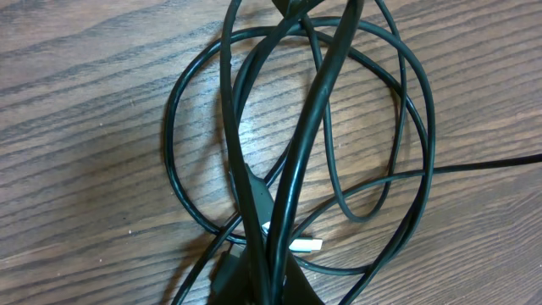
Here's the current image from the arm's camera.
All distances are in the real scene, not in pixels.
The spot at (526,111) and the spot at (475,73) are 68 mm apart.
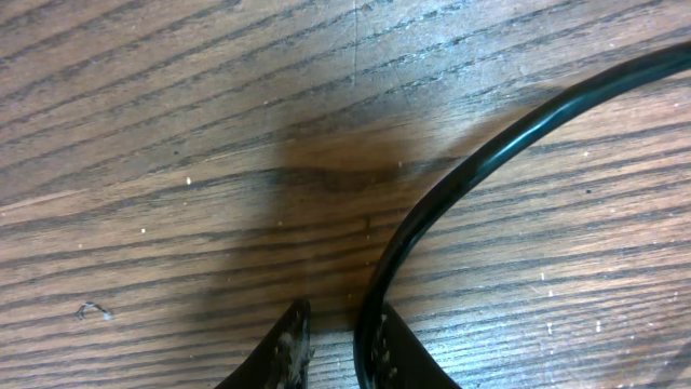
The spot at (534,289) and the spot at (355,51) are 77 mm apart.
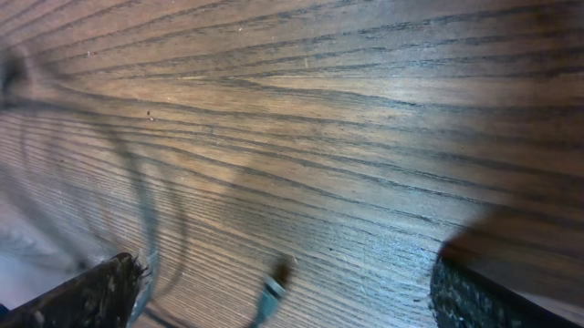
The spot at (374,155) and the spot at (212,115) are 66 mm apart.
